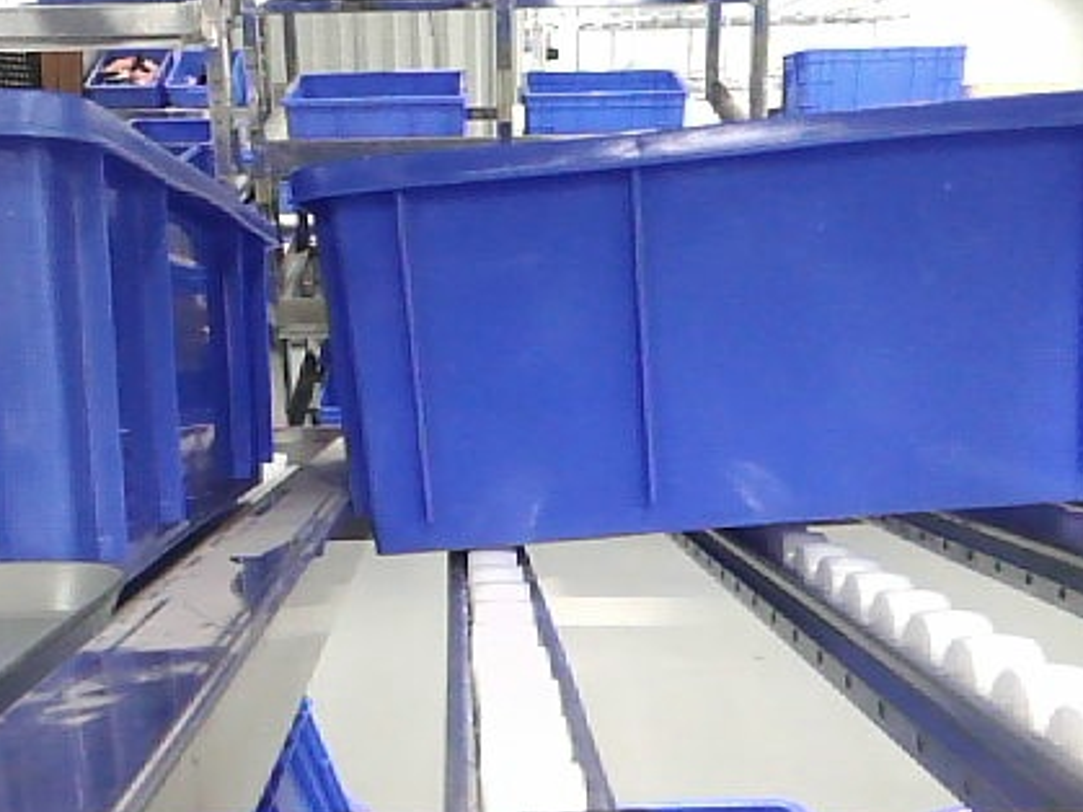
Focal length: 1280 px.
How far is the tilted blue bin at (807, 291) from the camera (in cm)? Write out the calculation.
Physical size ≈ 16.9 cm
Endpoints: (795, 125), (825, 517)
Apparent size = √((825 − 795)² + (517 − 125)²) = 393 px
Depth = focal length × physical size / apparent size = 1280 × 16.9 / 393 = 55.0 cm
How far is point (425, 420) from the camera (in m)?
0.564
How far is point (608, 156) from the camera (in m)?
0.533
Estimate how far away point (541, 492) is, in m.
0.571
